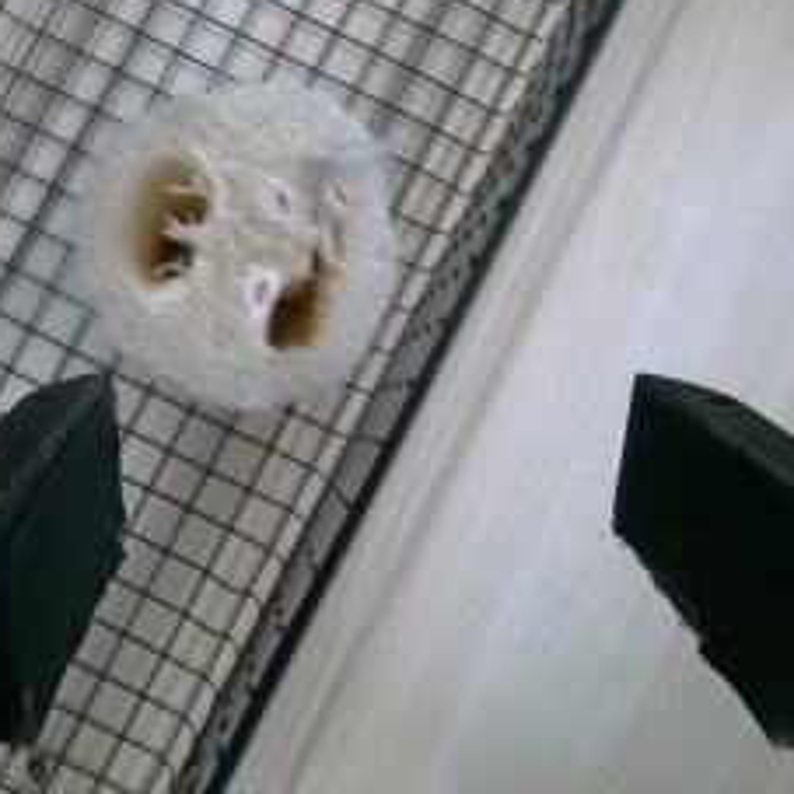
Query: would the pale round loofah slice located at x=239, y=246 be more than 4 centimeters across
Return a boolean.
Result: True
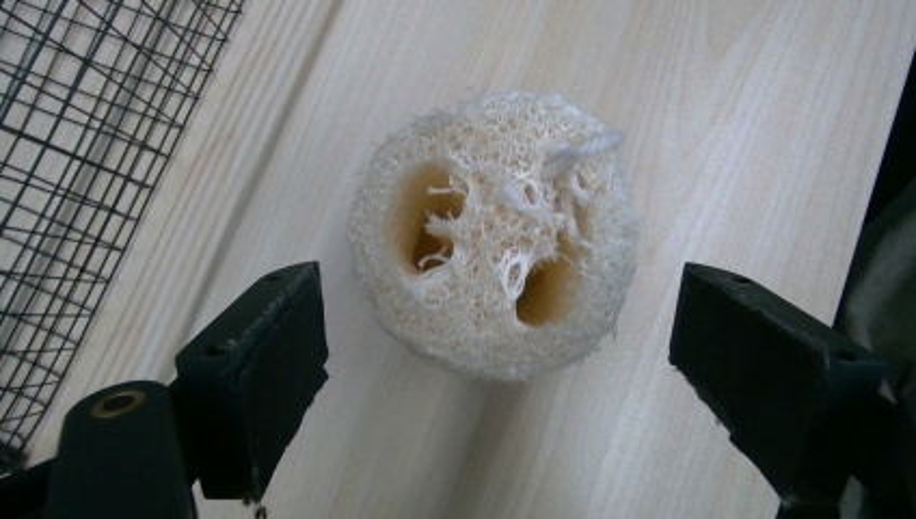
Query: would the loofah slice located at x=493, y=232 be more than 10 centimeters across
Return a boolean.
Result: False
